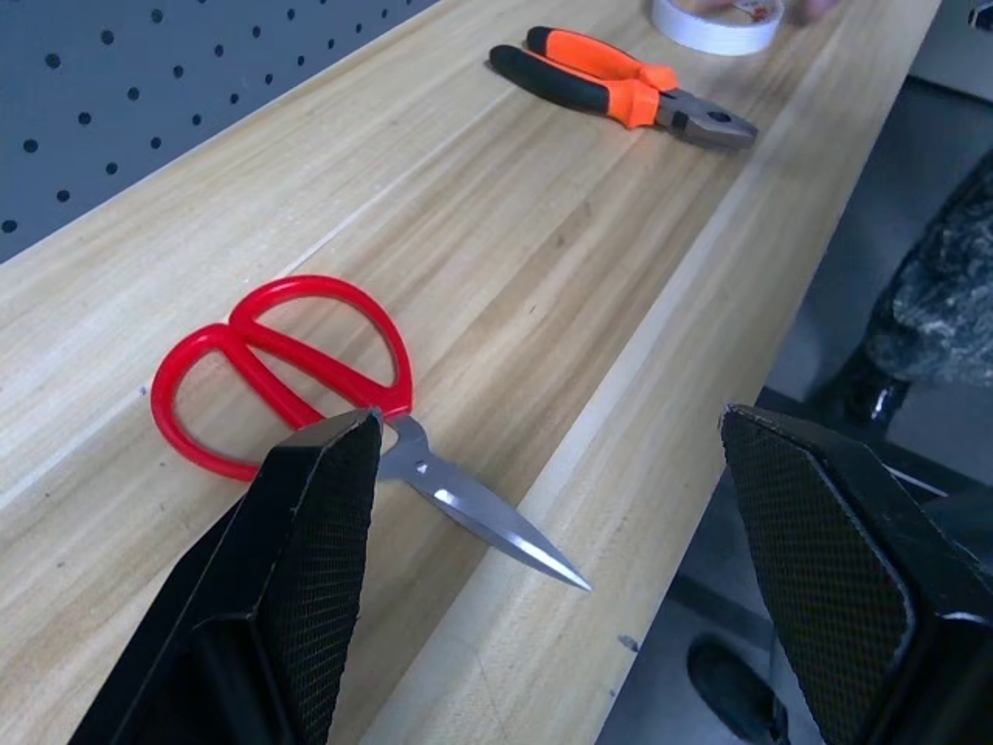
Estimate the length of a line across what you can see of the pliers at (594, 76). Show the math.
Actual size ~ 15.0 cm
Opposite edges: (499, 45), (756, 131)
Apparent size = sqrt((756 - 499)**2 + (131 - 45)**2) = 271 px
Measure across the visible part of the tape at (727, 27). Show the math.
Actual size ~ 7.4 cm
Opposite edges: (658, 27), (776, 27)
Apparent size = 776 - 658 = 118 px
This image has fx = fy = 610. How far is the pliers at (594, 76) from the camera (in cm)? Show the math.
Depth = focal length * actual size / apparent size = 610 * 15.0 / 271 = 33.8 cm
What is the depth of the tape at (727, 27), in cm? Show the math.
Depth = focal length * actual size / apparent size = 610 * 7.4 / 118 = 38.3 cm
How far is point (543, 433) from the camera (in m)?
0.220
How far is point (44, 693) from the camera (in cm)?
16.5
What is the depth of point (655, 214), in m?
0.288
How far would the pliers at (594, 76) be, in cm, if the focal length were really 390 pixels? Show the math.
Depth = focal length * actual size / apparent size = 390 * 15.0 / 271 = 21.6 cm
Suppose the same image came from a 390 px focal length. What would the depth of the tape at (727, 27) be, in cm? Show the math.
Depth = focal length * actual size / apparent size = 390 * 7.4 / 118 = 24.5 cm
